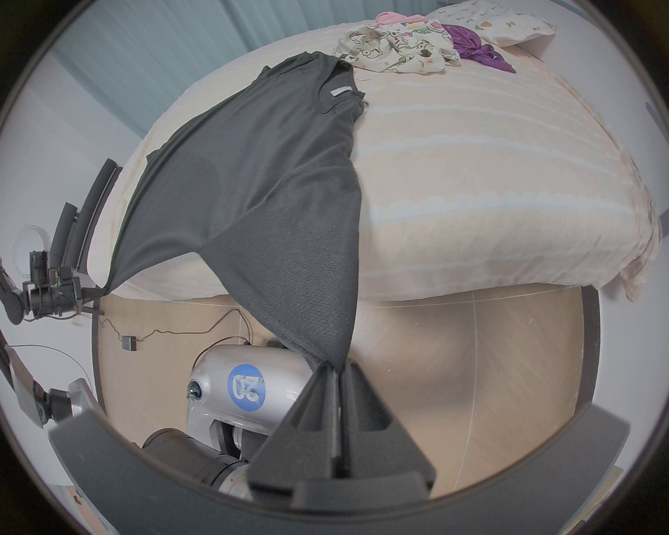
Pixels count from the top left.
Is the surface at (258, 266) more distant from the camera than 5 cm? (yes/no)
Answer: Yes.
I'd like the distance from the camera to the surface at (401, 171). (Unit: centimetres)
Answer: 15 cm.
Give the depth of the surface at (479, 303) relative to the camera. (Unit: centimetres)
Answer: 47 cm.
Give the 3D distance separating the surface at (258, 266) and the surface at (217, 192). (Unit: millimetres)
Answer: 129 mm.
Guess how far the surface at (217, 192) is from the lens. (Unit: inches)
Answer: 7 in.
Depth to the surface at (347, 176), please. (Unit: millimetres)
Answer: 144 mm.
